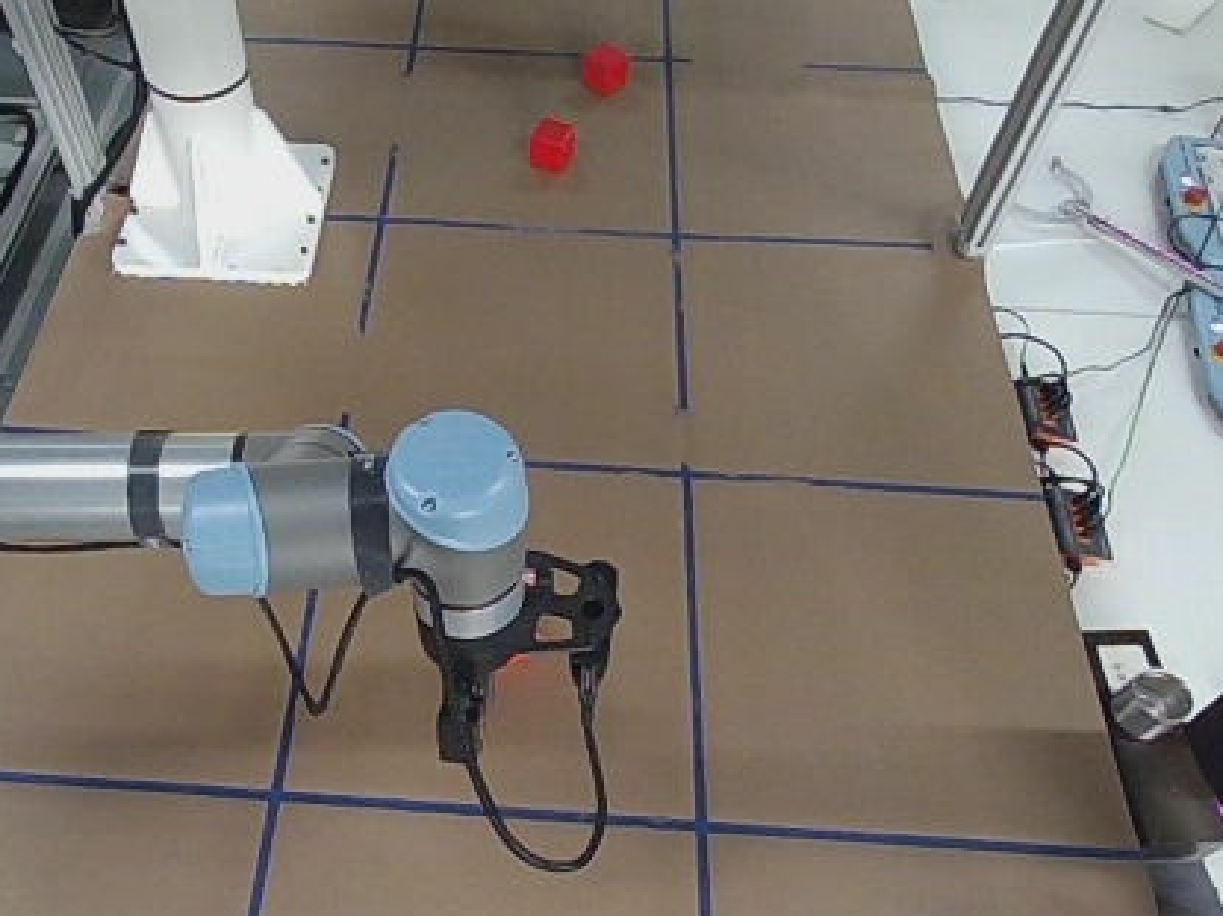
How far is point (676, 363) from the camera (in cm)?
134.2
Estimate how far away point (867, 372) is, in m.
1.33
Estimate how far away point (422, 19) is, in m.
1.77
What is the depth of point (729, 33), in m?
1.74
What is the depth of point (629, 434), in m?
1.27
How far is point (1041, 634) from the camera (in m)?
1.12
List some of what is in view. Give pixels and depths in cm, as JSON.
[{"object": "red block", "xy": [552, 142], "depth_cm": 151.8}, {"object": "reacher grabber stick", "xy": [1080, 207], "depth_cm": 164.5}, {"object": "red block far left side", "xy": [605, 66], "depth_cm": 162.0}, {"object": "metal cup", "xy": [1147, 705], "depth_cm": 108.6}]
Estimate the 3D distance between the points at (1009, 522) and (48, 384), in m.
1.12
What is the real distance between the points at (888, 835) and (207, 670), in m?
0.67
